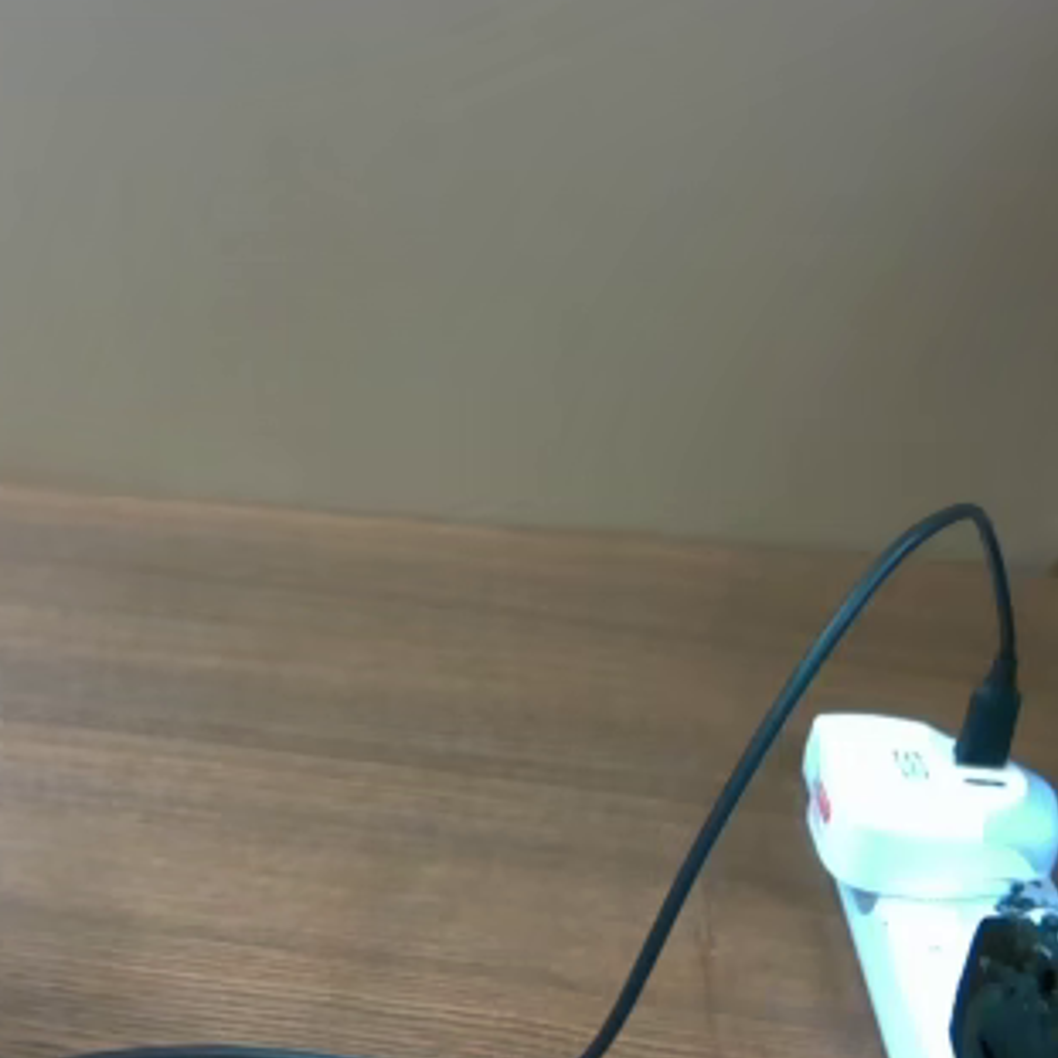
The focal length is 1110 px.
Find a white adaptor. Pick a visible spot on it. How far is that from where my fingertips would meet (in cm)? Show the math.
Where the fingertips would meet: pixel (425, 966), depth ≈ 9.5 cm
White adaptor: pixel (933, 831), depth ≈ 32.4 cm
Ahead = object depth - fingertip depth = 32.4 - 9.5 = 22.9 cm
Right of the fingertips ≈ 14.9 cm
Down from the fingertips ≈ 4.5 cm
Straight-line distance = sqrt(ahead^2 + right^2 + down^2) = sqrt(22.9^2 + 14.9^2 + 4.5^2) = 27.7 cm
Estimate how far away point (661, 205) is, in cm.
55.6
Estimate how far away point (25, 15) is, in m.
0.54
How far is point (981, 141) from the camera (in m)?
0.53
